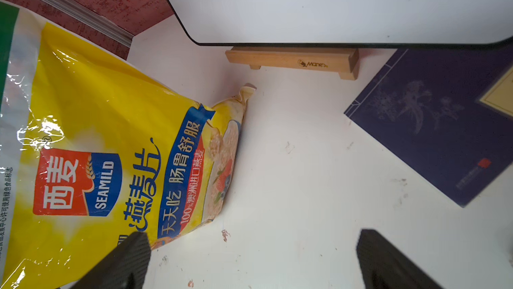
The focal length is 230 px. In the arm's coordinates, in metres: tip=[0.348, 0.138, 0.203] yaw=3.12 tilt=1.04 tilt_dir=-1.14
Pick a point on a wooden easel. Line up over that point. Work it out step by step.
Wooden easel: pixel (332, 60)
Going straight down, the gripper lands at: (363, 233)
Error right in the image ~ 0.012 m (as if seen from straight overhead; perspective puts the point's pixel left of the landing spot)
Error up in the image ~ 0.158 m
Image right, in the arm's axes = (cos(yaw), sin(yaw)) = (cos(3.12), sin(3.12)) = (-1.000, 0.022)
Image up, in the arm's axes = (-sin(yaw), cos(yaw)) = (-0.022, -1.000)
Move = error right * image right + error up * image up = 0.012 * (-1.000, 0.022) + 0.158 * (-0.022, -1.000) = (-0.015, -0.158) m
Target = tip + move = (0.348, 0.138) + (-0.015, -0.158) = (0.333, -0.020) m
Length of the move = sqrt((-0.015)**2 + (-0.158)**2) = 0.159 m
Lined up to begin with (within 0.02 m)? 0.159 >= 0.02, so no
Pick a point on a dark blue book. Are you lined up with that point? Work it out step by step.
Dark blue book: pixel (455, 109)
Going straight down, the gripper lands at: (363, 233)
Error right in the image ~ 0.100 m
Error up in the image ~ 0.098 m
Image right, in the arm's axes = (cos(yaw), sin(yaw)) = (cos(3.12), sin(3.12)) = (-1.000, 0.022)
Image up, in the arm's axes = (-sin(yaw), cos(yaw)) = (-0.022, -1.000)
Move = error right * image right + error up * image up = 0.100 * (-1.000, 0.022) + 0.098 * (-0.022, -1.000) = (-0.102, -0.096) m
Target = tip + move = (0.348, 0.138) + (-0.102, -0.096) = (0.246, 0.042) m
Length of the move = sqrt((-0.102)**2 + (-0.096)**2) = 0.140 m
Lined up (within 0.02 m)? 0.140 >= 0.02, so no
